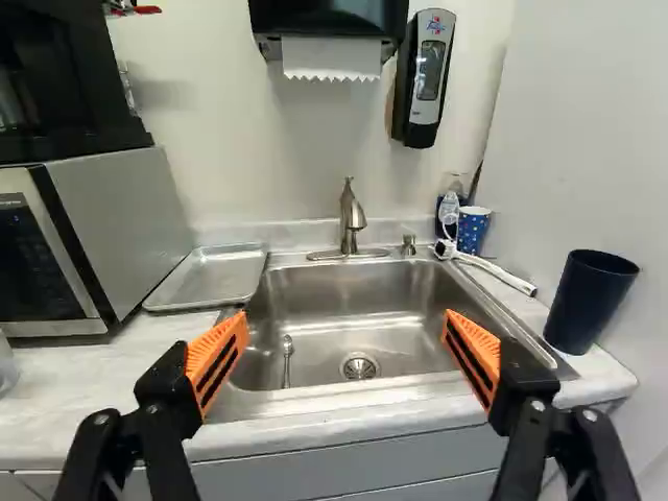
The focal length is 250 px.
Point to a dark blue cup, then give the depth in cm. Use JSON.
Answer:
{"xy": [590, 303], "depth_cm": 37.8}

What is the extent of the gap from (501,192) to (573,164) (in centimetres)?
20.2

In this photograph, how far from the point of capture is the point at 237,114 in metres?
0.678

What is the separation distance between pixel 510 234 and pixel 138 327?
0.894m

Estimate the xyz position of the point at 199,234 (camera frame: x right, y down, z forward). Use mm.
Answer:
(-456, -82, 789)

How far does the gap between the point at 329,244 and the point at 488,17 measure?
75.3 cm

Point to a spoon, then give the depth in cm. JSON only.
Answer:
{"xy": [287, 353], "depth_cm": 69.7}

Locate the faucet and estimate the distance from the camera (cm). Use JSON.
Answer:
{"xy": [352, 219], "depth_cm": 53.2}

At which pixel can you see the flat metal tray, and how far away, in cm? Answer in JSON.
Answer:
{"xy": [210, 278], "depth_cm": 68.7}

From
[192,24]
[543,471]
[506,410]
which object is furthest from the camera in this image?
[192,24]

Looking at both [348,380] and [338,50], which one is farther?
[348,380]

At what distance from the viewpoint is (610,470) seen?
7.9 centimetres

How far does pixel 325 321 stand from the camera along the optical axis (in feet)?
2.585

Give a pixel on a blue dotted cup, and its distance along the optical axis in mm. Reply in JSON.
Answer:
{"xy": [472, 233], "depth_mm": 725}

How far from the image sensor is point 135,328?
0.501 meters

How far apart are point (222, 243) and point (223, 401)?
557 millimetres

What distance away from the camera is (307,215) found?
0.830 metres

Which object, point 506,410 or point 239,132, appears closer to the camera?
point 506,410

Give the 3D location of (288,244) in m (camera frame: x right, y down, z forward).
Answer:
(-0.184, -0.052, 0.832)

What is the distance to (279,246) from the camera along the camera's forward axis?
32.72 inches

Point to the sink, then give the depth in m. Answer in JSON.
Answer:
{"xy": [397, 297], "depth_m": 0.803}

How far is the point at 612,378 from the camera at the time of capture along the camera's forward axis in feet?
1.260

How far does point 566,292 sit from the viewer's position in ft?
1.326
